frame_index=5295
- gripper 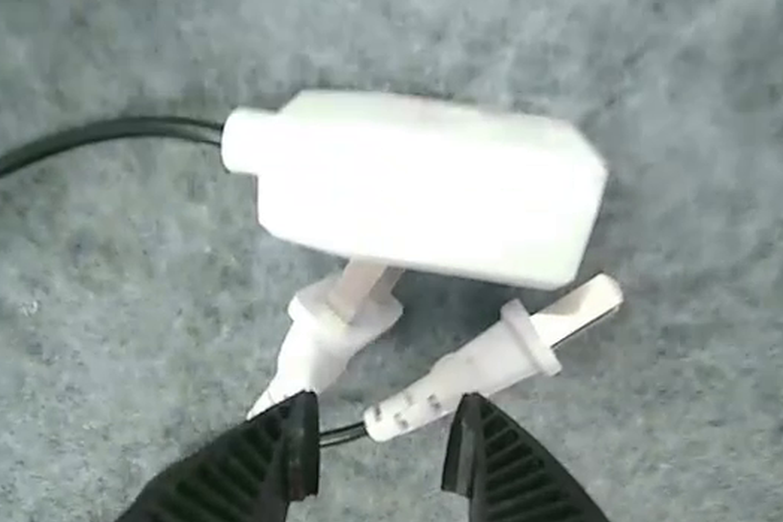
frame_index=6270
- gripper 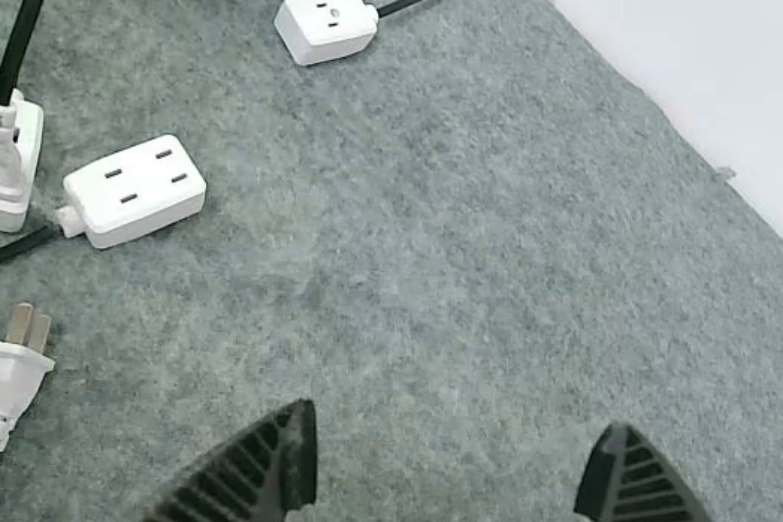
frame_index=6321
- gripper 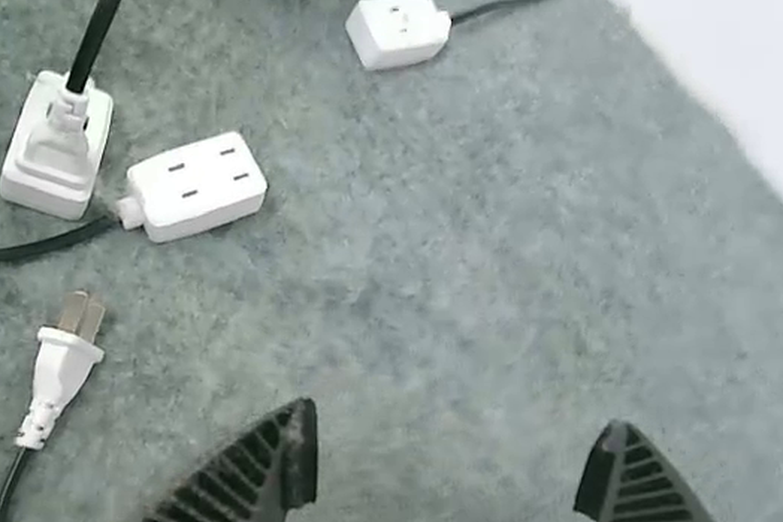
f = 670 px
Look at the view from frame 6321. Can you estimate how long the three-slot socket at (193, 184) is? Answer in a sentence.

The object referred to as the three-slot socket at (193, 184) is roughly 2.0in long.

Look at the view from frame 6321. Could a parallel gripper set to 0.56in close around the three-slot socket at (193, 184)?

nope

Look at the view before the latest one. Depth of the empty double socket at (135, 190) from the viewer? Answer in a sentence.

The distance from the camera to the empty double socket at (135, 190) comes out to 10.3in.

